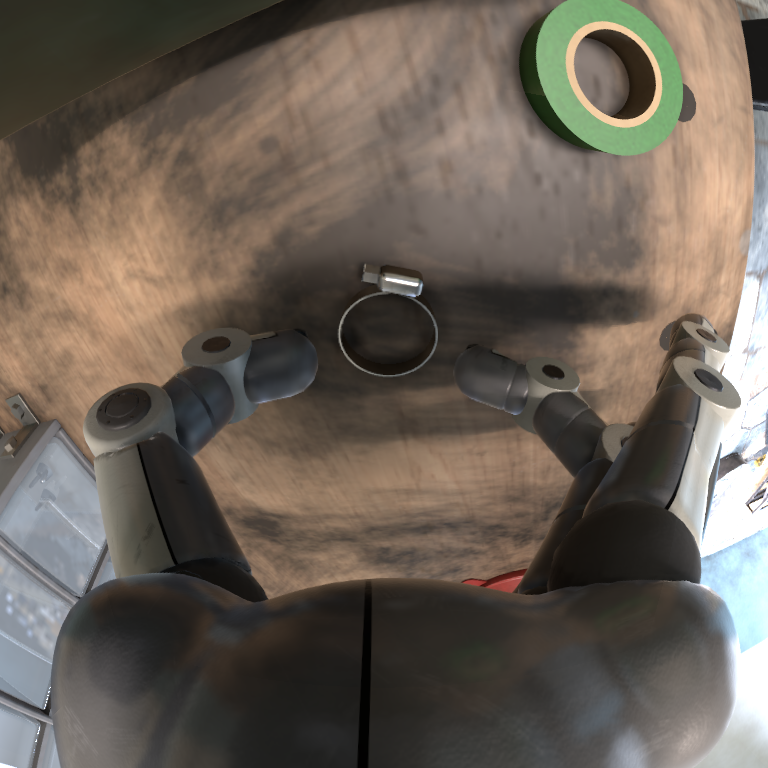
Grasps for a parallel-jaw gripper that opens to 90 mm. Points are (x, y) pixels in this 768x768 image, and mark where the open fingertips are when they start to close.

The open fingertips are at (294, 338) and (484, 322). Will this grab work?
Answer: Yes

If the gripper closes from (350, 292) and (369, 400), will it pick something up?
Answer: No

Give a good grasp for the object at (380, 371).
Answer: [[318, 380], [484, 327]]

